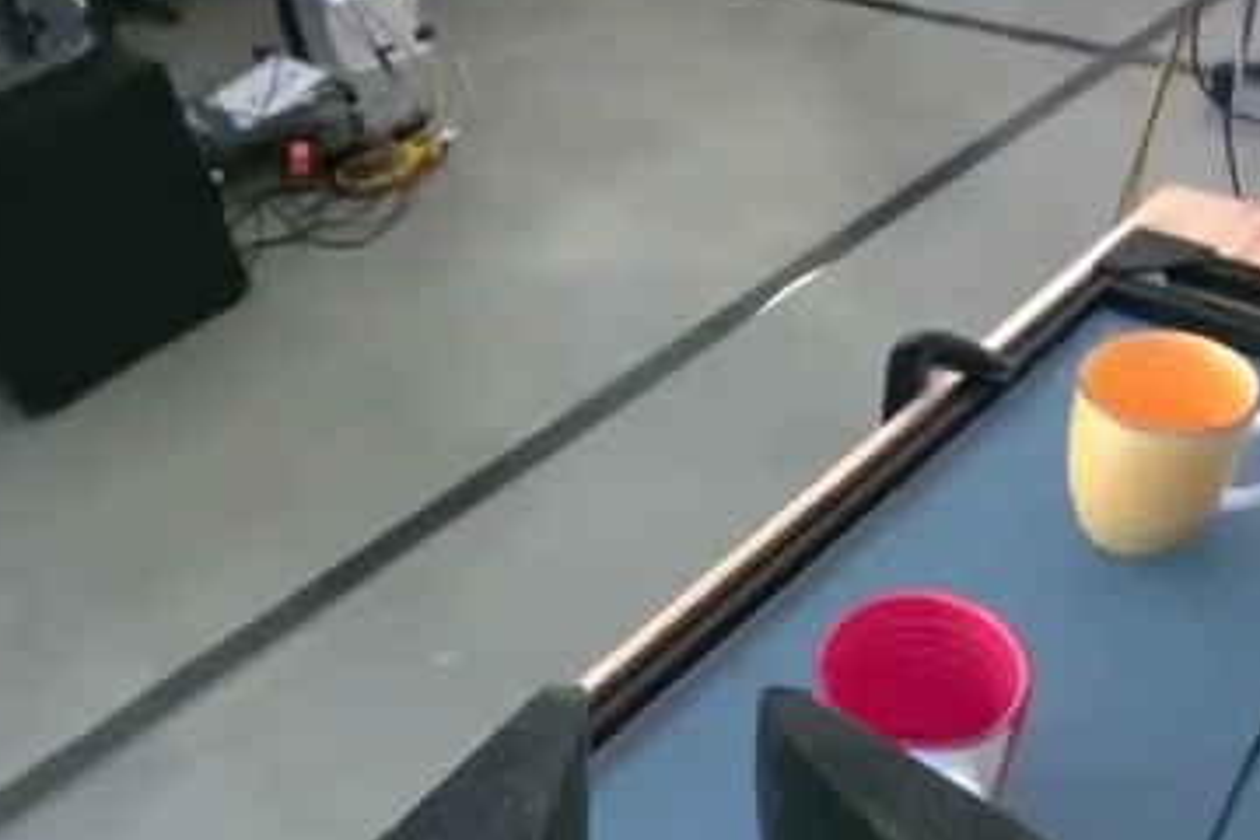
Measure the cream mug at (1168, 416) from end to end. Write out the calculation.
Real span ≈ 10.6 cm
Edge pixels: (1131, 334), (1213, 516)
Apparent span = √((1213 − 1131)² + (516 − 334)²) = 200 px
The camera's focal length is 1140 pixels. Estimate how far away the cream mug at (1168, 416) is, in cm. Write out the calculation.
Distance = focal length × real span ÷ apparent span = 1140 × 10.6 ÷ 200 = 60.4 cm
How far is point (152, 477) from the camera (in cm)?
225.8
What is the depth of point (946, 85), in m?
3.128
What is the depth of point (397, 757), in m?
1.644
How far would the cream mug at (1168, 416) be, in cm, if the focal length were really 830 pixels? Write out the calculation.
Distance = focal length × real span ÷ apparent span = 830 × 10.6 ÷ 200 = 44.0 cm
